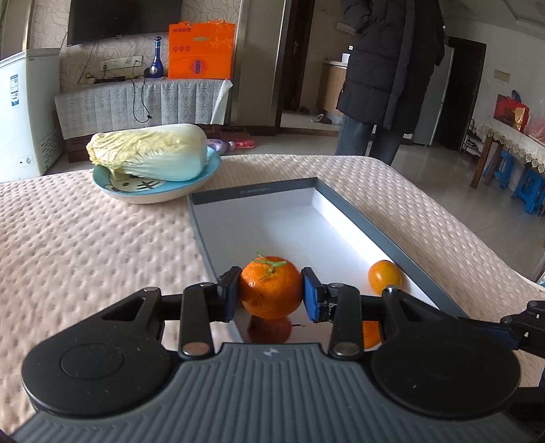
tangerine (x, y)	(270,288)
tablecloth in view	yes
